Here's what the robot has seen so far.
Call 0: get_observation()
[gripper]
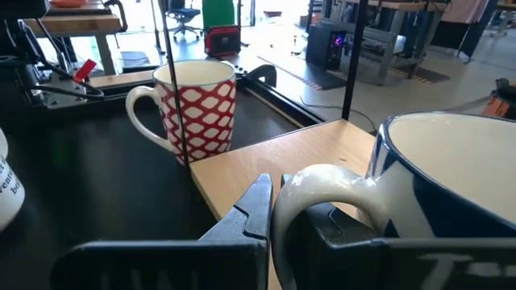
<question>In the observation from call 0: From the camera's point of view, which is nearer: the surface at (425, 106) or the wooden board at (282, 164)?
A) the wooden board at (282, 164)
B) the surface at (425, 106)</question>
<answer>A) the wooden board at (282, 164)</answer>
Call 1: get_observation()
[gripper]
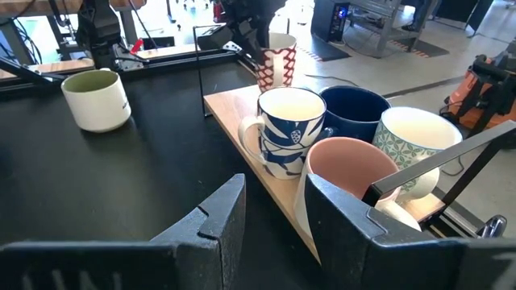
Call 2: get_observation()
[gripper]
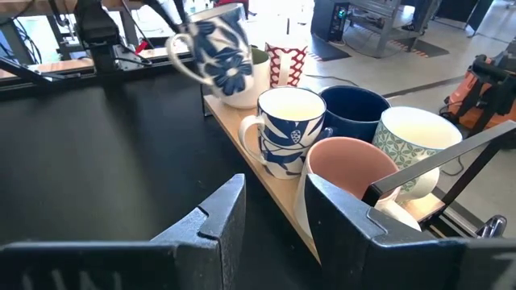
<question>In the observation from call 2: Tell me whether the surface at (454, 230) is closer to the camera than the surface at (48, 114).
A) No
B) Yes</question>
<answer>B) Yes</answer>
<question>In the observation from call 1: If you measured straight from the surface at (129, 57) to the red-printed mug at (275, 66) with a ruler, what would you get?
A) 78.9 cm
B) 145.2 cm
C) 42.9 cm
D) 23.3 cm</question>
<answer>C) 42.9 cm</answer>
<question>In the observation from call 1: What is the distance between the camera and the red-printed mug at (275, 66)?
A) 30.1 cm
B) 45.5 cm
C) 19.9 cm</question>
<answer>B) 45.5 cm</answer>
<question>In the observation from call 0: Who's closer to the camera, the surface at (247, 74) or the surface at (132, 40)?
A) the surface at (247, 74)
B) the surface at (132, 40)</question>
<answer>A) the surface at (247, 74)</answer>
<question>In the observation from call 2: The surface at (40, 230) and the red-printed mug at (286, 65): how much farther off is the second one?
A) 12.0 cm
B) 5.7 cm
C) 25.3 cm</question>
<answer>A) 12.0 cm</answer>
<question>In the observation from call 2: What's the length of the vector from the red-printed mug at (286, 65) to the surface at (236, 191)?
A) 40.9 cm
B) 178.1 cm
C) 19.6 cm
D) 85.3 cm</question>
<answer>A) 40.9 cm</answer>
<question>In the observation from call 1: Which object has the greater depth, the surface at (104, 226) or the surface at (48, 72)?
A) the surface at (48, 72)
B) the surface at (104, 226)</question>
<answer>A) the surface at (48, 72)</answer>
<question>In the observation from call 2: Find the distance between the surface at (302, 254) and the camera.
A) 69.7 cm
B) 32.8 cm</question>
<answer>B) 32.8 cm</answer>
